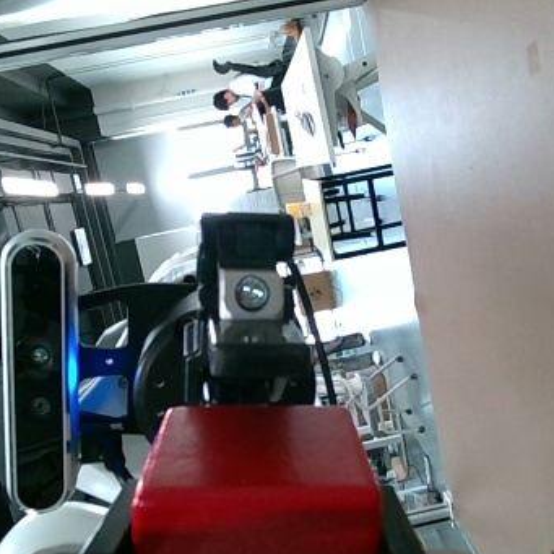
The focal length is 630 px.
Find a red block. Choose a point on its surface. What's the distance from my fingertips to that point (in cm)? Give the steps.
Where the fingertips would meet: at (266, 515), depth: about 16.4 cm
Red block: at (259, 519), depth: about 12.4 cm
Ahead = object depth - fingertip depth = 12.4 - 16.4 = -4.0 cm
Right of the fingertips: about 0.1 cm
Down from the fingertips: about -1.4 cm
Straight-line distance = sqrt(ahead^2 + right^2 + down^2) = sqrt((-4.0)^2 + 0.1^2 + (-1.4)^2) = 4.2 cm
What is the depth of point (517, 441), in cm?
90.5
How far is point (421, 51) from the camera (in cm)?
98.6
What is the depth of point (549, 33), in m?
0.593
